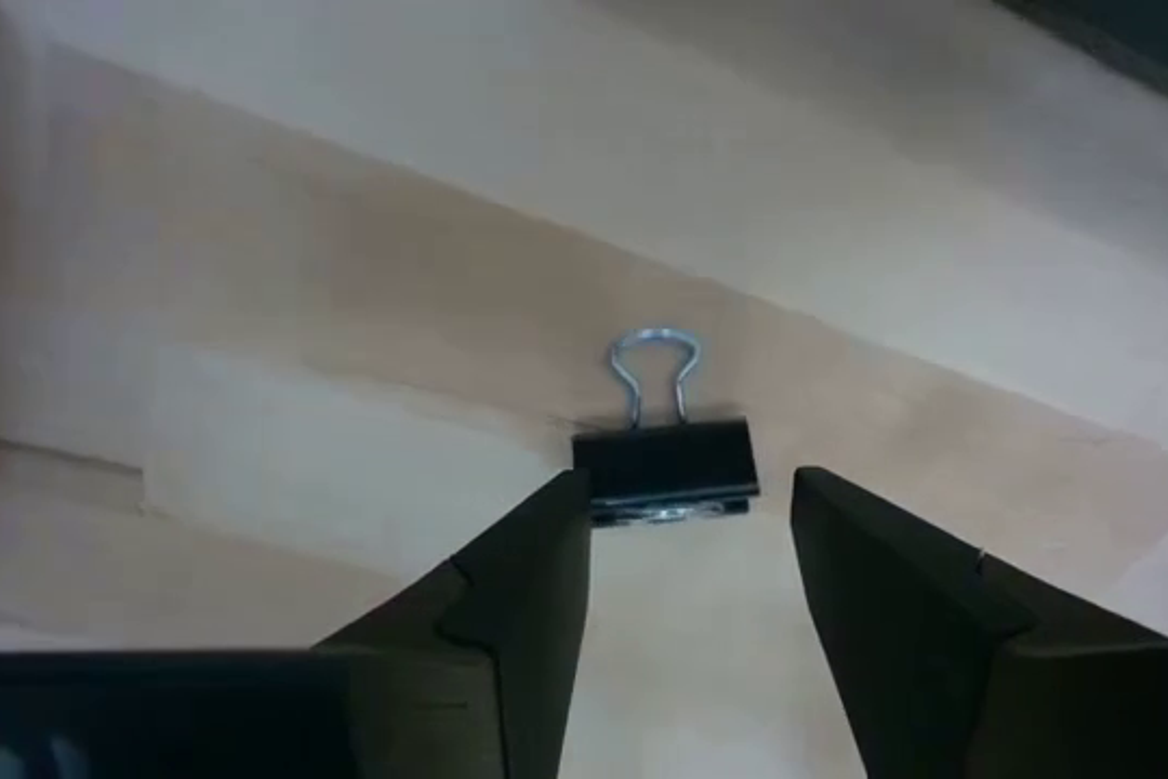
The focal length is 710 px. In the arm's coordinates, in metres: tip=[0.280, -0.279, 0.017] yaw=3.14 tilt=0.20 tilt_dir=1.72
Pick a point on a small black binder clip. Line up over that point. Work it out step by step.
Small black binder clip: at (665, 470)
Where the gripper would land: (698, 429)
Gap right in the picture ~ -0.007 m
Gap up in the picture ~ -0.007 m
Picture right, in the arm's axes = (cos(yaw), sin(yaw)) = (cos(3.14), sin(3.14)) = (-1.000, 0.002)
Picture up, in the arm's axes = (-sin(yaw), cos(yaw)) = (-0.002, -1.000)
Move = gap right * picture right + gap up * picture up = -0.007 * (-1.000, 0.002) + (-0.007) * (-0.002, -1.000) = (0.007, 0.007) m
Target = tip + move = (0.280, -0.279) + (0.007, 0.007) = (0.287, -0.272) m
Length of the move = sqrt(0.007**2 + 0.007**2) = 0.010 m
Already lined up (within 0.02 m)? 0.010 < 0.02, so yes
